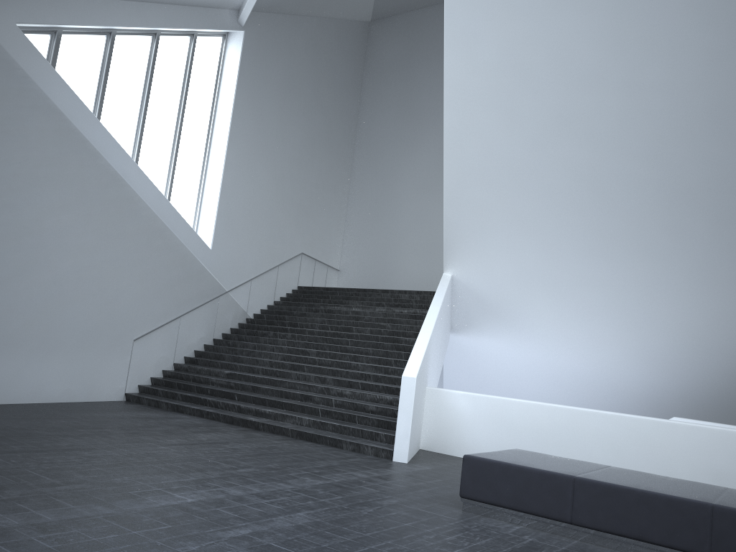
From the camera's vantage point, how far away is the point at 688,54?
8.75 m

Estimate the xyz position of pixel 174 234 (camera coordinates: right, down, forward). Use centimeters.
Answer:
(-441, -94, 1452)

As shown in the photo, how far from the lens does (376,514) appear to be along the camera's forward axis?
5.97 m

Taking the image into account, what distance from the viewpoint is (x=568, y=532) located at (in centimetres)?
597

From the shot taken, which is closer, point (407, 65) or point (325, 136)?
point (325, 136)

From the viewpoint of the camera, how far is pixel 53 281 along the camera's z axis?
1136cm

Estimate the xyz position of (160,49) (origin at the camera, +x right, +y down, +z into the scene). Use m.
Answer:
(-4.74, -5.18, 14.57)

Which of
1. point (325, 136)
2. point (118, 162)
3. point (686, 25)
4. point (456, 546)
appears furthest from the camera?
point (325, 136)

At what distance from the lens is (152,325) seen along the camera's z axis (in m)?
14.0

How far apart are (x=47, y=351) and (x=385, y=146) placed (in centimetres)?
1535

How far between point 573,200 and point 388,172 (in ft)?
41.2

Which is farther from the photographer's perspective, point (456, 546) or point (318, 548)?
point (456, 546)

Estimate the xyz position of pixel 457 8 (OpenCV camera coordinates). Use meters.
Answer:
(1.48, -4.42, 10.51)

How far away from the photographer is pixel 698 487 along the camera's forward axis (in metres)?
6.24

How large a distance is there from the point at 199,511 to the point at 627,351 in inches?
414

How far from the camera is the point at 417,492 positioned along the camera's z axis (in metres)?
7.26

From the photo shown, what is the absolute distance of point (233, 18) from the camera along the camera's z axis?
53.1ft

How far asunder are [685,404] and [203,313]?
11.1 meters

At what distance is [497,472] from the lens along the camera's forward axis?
21.1 ft

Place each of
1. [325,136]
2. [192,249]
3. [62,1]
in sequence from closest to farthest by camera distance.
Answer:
[62,1] < [192,249] < [325,136]

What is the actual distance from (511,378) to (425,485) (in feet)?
31.0

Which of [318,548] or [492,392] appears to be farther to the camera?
[492,392]

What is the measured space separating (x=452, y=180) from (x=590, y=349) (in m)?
4.84
